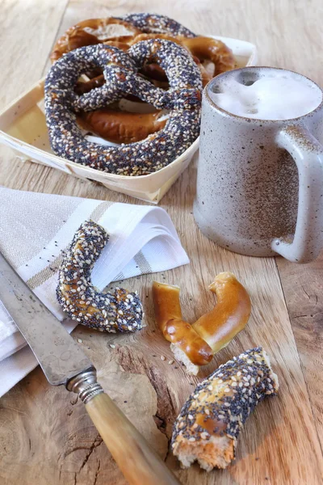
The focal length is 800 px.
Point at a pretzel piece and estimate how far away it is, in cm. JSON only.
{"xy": [223, 410], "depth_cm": 44.3}
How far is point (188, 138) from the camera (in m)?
0.609
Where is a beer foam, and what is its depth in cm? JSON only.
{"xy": [267, 96], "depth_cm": 51.7}
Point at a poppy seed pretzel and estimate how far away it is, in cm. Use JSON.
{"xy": [116, 90], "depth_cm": 64.2}
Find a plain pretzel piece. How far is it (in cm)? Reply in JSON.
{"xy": [207, 325], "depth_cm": 50.0}
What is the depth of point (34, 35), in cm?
89.7
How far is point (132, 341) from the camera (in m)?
0.506
